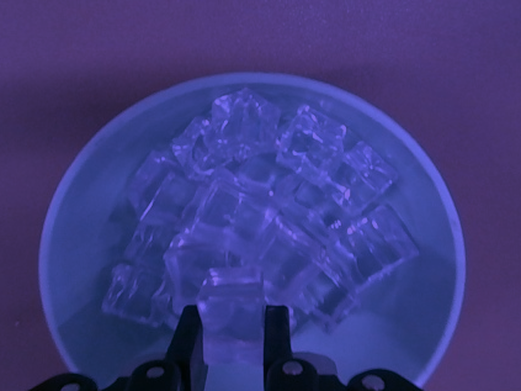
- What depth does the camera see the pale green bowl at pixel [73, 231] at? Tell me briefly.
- Looks like 15.7 cm.
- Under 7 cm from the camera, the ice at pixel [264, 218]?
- No.
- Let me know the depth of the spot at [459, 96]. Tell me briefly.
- It's about 18.6 cm away.
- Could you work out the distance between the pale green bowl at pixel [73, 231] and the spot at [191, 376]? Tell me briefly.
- Straight line: 6.2 cm.
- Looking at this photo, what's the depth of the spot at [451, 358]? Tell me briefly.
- Roughly 22.2 cm.
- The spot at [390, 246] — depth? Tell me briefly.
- It's 17.0 cm away.
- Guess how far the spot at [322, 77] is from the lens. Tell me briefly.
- It's about 18.4 cm away.
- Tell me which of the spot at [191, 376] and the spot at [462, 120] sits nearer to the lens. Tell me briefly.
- That would be the spot at [191, 376].
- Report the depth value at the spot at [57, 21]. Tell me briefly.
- About 17.7 cm.
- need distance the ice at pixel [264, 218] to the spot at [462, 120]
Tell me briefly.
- It comes to 9.1 cm.
